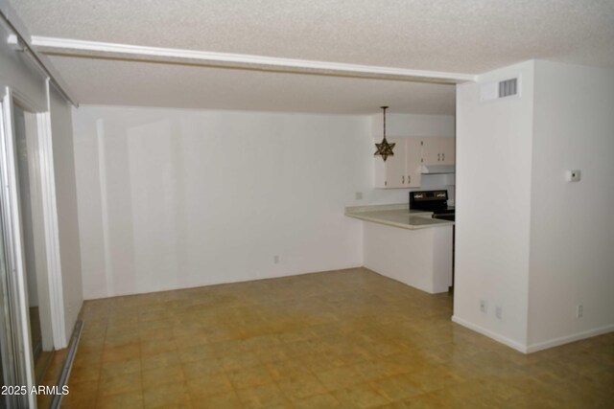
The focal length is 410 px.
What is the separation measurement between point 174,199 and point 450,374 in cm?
392

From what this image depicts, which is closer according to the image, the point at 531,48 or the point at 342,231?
the point at 531,48

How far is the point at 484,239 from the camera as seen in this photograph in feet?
12.3

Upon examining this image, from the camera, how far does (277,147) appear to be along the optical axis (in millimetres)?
5941

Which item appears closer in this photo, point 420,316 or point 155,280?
point 420,316

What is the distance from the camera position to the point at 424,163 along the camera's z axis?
6570 mm

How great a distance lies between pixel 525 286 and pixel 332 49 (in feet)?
8.11

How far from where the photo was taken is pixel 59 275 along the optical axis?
3.60m

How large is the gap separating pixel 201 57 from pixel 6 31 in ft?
3.67

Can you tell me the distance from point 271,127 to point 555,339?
4219 mm

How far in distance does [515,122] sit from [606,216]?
1.30 metres

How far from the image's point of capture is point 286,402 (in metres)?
2.78

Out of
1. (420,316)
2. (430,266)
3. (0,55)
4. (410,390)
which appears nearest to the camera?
(0,55)

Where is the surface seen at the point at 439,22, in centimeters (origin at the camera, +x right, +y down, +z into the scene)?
(76, -105, 235)

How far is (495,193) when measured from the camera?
362cm

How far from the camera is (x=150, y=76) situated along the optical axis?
3.55 m

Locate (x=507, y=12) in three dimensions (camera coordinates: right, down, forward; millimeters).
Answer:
(1082, -1038, 2213)

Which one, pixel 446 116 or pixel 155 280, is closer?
pixel 155 280

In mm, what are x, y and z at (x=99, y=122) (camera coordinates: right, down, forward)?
(-2556, -1015, 5035)

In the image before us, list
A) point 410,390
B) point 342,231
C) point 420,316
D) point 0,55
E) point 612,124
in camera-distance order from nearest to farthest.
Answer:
point 0,55, point 410,390, point 612,124, point 420,316, point 342,231

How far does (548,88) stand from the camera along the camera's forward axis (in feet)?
10.8

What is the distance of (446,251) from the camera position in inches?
204

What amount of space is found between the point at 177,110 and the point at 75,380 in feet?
11.2
